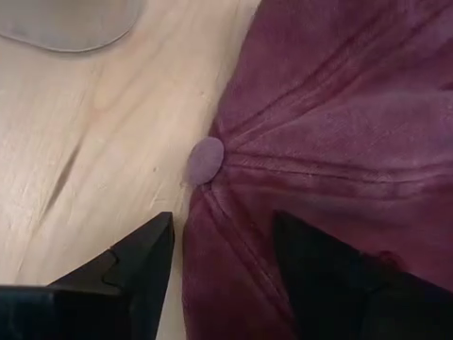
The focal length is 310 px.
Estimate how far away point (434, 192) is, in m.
0.117
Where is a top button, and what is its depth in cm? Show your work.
Pixel: (206, 161)
Opposite edges: (192, 187), (216, 138)
Size in the image = sqrt((216 - 192)^2 + (187 - 138)^2) = 55 px
Real size ≈ 2.0 cm
Distance from the camera = focal length * real size / size in the image = 310 * 2.0 / 55 = 11.3 cm
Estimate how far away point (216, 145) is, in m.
0.111
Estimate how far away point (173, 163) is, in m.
0.108
